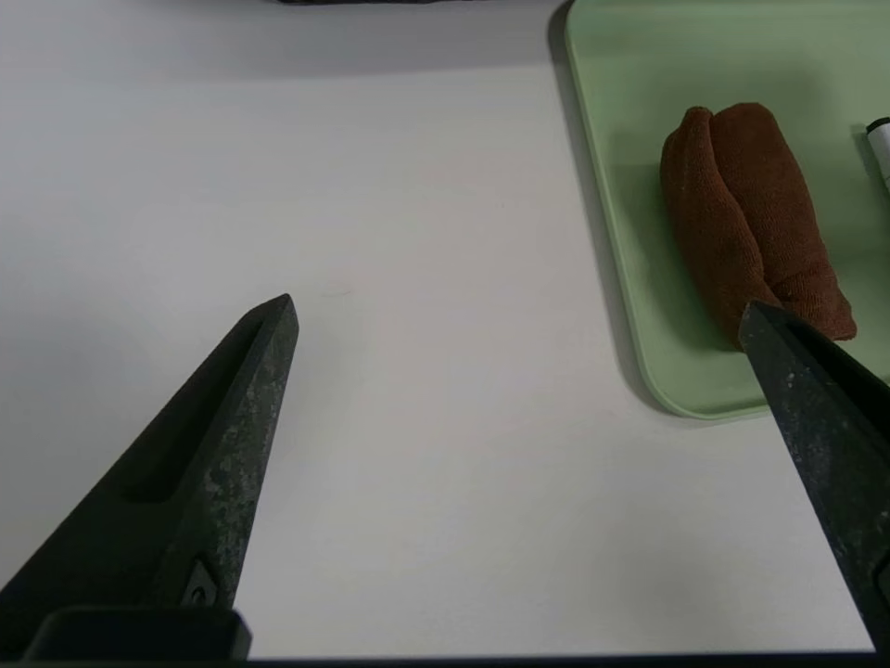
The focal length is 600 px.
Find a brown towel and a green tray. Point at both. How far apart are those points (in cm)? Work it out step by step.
Brown towel: at (718, 244), depth ≈ 29.1 cm
Green tray: at (841, 61), depth ≈ 39.4 cm
Offset across the image ≈ 18.6 cm
Depth offset = 39.4 - 29.1 = 10.3 cm
Distance = √(offset across the image² + depth offset²) = √(18.6² + 10.3²) = 21.3 cm
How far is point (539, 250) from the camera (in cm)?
33.0
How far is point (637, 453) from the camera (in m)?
0.31
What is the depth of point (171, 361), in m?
0.29
